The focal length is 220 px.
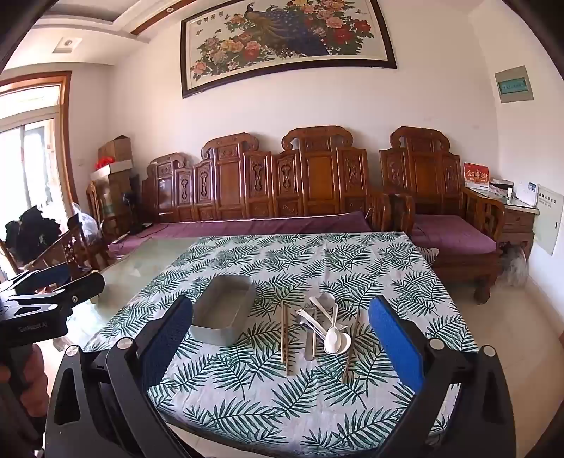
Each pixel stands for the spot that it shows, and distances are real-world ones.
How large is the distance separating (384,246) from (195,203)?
1544mm

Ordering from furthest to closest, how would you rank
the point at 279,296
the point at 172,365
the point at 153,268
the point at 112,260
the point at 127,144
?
the point at 127,144 → the point at 112,260 → the point at 153,268 → the point at 279,296 → the point at 172,365

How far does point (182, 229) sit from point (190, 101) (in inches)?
45.19

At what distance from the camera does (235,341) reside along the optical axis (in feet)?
1.39

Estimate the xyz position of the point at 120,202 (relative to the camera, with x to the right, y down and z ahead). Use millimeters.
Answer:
(-1569, -350, 1676)

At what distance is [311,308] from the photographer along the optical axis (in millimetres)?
493

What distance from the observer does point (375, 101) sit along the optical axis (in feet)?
4.14

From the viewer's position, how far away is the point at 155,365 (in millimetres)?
67

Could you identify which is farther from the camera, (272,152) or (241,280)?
(272,152)

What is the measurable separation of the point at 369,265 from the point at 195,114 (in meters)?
1.81

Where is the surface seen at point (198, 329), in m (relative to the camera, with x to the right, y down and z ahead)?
(-0.173, 0.193, 0.406)

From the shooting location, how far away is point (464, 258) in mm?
817

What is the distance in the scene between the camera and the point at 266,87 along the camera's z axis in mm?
1395

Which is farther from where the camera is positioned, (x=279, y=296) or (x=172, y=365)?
(x=279, y=296)

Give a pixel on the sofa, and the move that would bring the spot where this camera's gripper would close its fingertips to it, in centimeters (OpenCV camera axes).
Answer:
(246,225), offset (-23.7, -12.1, 135.6)

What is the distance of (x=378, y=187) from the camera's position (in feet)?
4.88

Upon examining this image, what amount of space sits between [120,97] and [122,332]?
267.5 centimetres

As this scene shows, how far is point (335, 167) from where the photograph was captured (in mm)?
1446
